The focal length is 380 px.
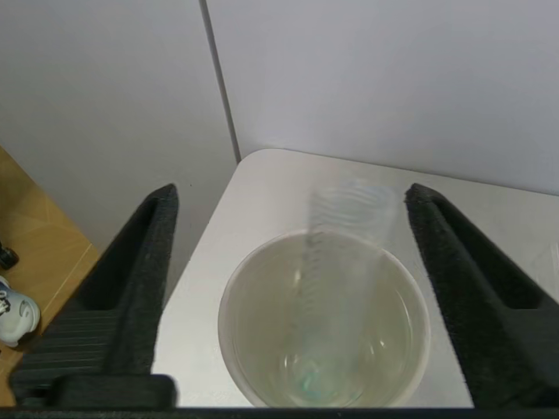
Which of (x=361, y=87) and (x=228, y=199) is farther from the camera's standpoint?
(x=228, y=199)

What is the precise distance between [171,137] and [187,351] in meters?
0.235

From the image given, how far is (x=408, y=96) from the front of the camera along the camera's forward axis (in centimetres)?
25.8

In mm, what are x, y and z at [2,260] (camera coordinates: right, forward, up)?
(-944, 1225, -174)

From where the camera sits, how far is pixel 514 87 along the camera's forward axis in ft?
0.757

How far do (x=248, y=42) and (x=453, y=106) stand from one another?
14.6cm

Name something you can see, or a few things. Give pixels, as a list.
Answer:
- clear tube (344, 244)
- paper cup (322, 325)

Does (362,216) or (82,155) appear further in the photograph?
(82,155)

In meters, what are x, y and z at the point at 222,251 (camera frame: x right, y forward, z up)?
(-0.043, 0.284, -0.032)

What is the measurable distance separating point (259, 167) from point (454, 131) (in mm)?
153

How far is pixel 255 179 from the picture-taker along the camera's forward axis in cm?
32.0

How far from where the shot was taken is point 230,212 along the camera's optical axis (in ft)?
1.006

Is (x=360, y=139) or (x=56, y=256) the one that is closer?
(x=360, y=139)

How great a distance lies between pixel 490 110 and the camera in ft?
0.814

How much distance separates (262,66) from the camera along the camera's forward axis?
0.273 m

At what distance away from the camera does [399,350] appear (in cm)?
15.0

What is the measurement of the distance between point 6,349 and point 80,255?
1.106 ft

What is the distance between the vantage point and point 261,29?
24.9 cm
